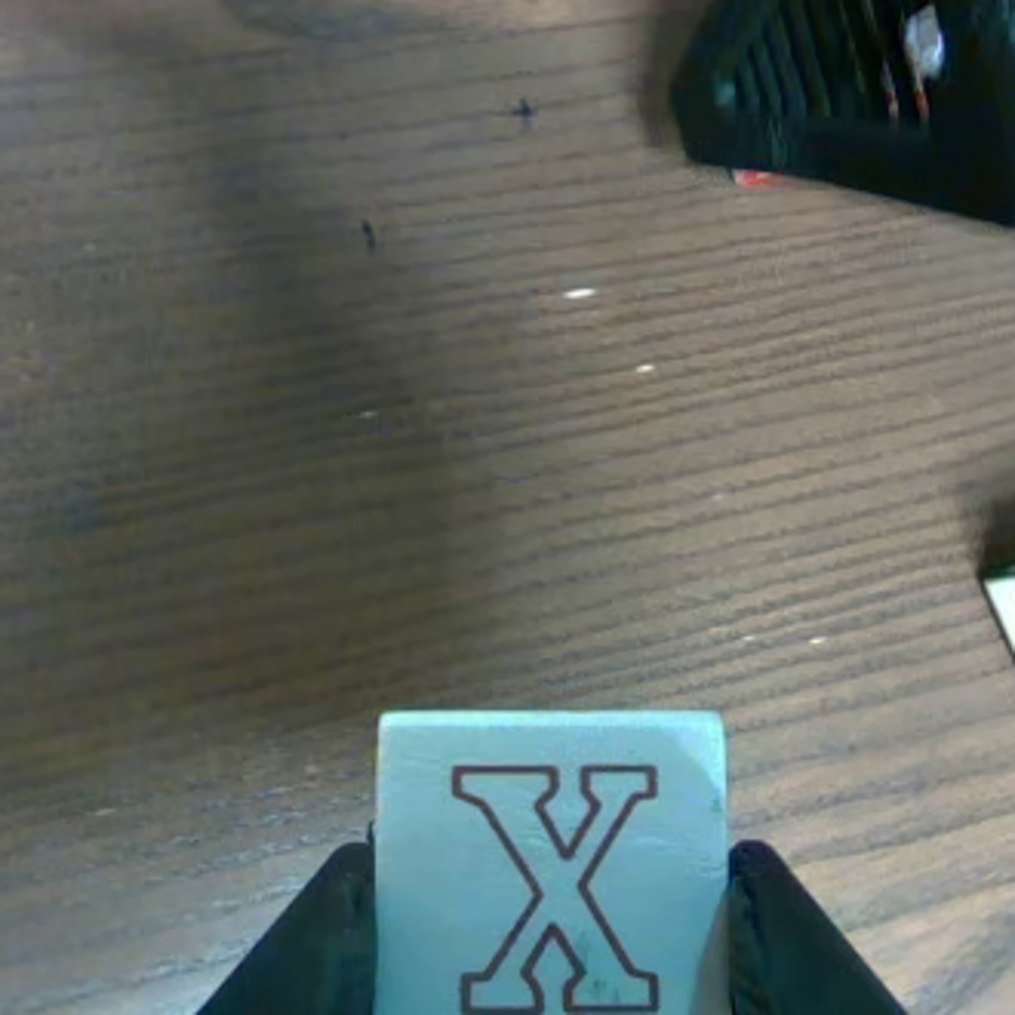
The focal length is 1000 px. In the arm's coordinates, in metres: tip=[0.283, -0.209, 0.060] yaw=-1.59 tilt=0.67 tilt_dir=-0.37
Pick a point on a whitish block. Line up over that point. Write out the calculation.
Whitish block: at (549, 810)
Going straight down, the gripper lands at: (536, 903)
Gap right in the image ≈ -0.003 m
Gap up in the image ≈ 0.010 m
Image right, in the arm's axes = (cos(yaw), sin(yaw)) = (cos(-1.59), sin(-1.59)) = (-0.019, -1.000)
Image up, in the arm's axes = (-sin(yaw), cos(yaw)) = (1.000, -0.019)
Move = gap right × image right + gap up × image up = -0.003 × (-0.019, -1.000) + 0.010 × (1.000, -0.019) = (0.010, 0.003) m
Goal = tip + move = (0.283, -0.209) + (0.010, 0.003) = (0.293, -0.206) m
Distance to move = √(0.010² + 0.003²) = 0.010 m
Lined up before the move (within 0.02 m)? 0.010 < 0.02, so yes
